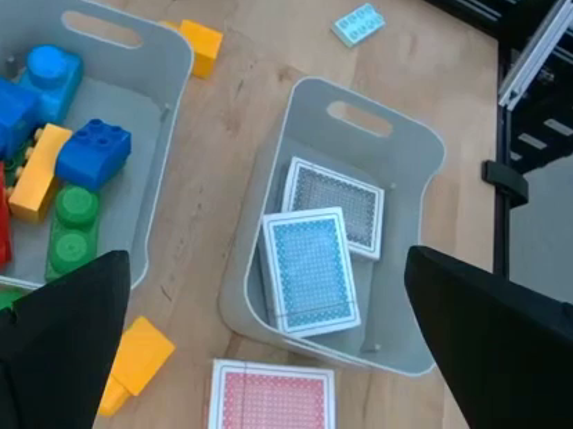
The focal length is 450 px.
Sweeping across the picture rightward, which of the pink-backed card at (271, 395) or the yellow brick at (141, 354) gets touched last?
Answer:
the pink-backed card
Suppose I flip the picture like a mirror. Where does the pink-backed card at (271, 395) land relative to the yellow brick at (141, 354): left or right?
Answer:
left
